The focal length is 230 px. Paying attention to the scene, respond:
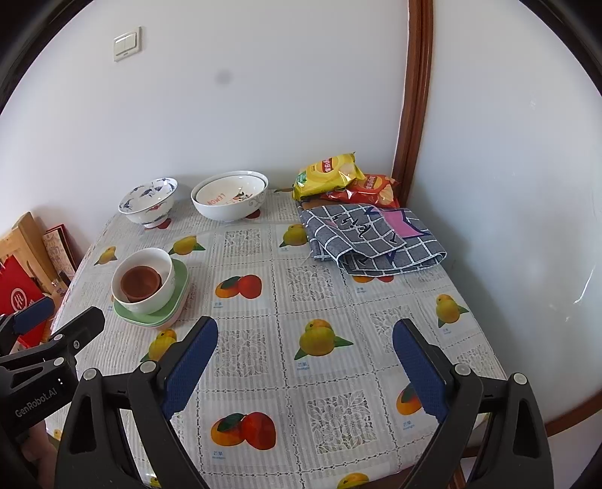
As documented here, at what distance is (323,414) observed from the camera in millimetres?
247

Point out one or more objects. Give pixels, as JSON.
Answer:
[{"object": "blue-patterned bowl", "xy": [149, 203]}]

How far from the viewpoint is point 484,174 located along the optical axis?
395 millimetres

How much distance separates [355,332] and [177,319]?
29.2cm

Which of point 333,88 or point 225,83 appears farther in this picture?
point 333,88

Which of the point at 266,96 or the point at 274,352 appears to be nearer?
the point at 274,352

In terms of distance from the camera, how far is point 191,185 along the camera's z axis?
0.614 m

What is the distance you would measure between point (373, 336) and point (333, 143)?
54.7cm

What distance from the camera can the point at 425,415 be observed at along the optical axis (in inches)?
9.20

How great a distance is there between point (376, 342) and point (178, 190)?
0.659 meters

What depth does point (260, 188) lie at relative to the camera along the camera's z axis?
1.874ft

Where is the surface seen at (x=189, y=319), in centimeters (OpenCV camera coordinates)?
(-19.2, 10.4, 34.0)

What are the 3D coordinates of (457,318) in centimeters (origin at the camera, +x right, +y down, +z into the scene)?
(27.6, 11.1, 34.7)

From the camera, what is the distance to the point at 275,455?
0.667 ft

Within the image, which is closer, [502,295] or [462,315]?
[462,315]

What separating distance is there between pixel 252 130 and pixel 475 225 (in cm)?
63.1

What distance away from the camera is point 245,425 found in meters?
0.229

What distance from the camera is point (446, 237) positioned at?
1.861ft
